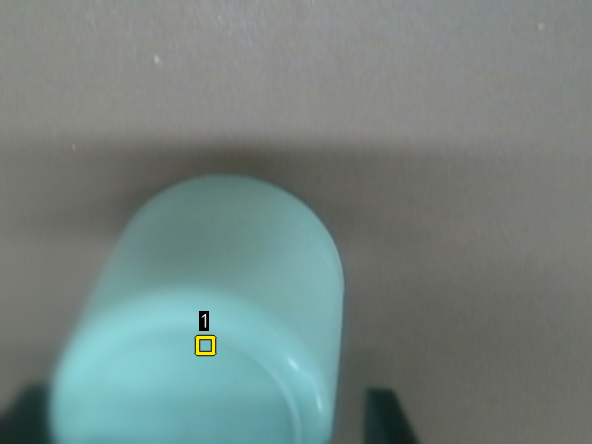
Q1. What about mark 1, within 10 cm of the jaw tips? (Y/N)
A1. Y

